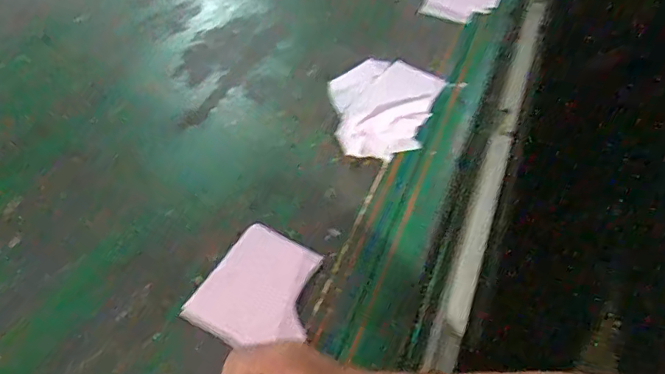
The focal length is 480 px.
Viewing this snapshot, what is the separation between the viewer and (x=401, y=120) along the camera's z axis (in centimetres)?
85.7

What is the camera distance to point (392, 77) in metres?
0.913

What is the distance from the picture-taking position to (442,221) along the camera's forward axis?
82.6 centimetres

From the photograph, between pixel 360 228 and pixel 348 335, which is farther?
pixel 360 228

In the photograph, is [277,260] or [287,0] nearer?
[277,260]

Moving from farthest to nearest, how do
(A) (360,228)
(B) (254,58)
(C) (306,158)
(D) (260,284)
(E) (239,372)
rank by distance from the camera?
(B) (254,58) → (C) (306,158) → (A) (360,228) → (D) (260,284) → (E) (239,372)

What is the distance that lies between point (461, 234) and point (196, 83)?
0.553 meters

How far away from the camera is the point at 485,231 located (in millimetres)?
842

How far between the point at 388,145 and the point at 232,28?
1.377 feet

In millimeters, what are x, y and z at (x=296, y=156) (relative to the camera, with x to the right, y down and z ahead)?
(-62, -53, 830)

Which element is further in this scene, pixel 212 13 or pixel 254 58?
pixel 212 13

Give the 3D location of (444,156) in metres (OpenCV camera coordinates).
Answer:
(0.196, -0.053, 0.844)

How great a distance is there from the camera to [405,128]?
33.44 inches

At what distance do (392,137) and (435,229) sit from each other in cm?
17.3

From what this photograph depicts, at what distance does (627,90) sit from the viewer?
3.028 ft

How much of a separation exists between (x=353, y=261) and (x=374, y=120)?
0.884ft

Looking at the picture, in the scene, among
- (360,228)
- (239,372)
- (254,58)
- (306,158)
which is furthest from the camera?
(254,58)

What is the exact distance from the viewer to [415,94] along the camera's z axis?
2.927ft

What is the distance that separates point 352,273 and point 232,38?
56.4 centimetres

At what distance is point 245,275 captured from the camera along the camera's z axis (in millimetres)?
633

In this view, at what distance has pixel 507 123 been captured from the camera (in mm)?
854

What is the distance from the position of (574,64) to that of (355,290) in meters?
0.543

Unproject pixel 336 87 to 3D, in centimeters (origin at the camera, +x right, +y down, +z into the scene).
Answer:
(0.7, -18.7, 91.1)
